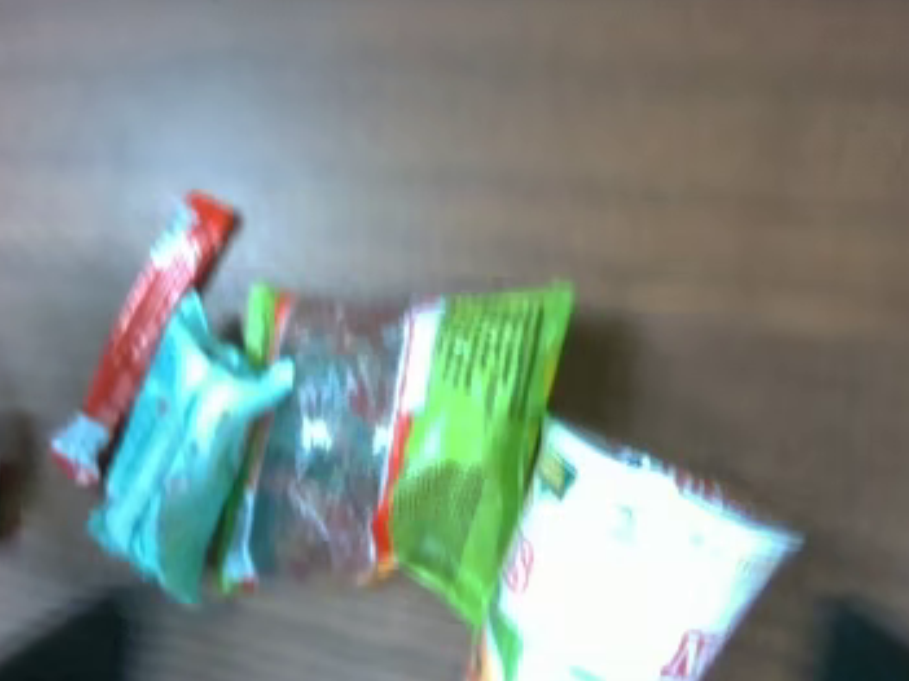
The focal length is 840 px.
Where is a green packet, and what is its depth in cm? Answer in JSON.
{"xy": [208, 397], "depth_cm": 35.7}
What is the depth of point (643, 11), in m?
0.389
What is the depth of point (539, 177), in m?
0.385
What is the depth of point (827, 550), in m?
0.320
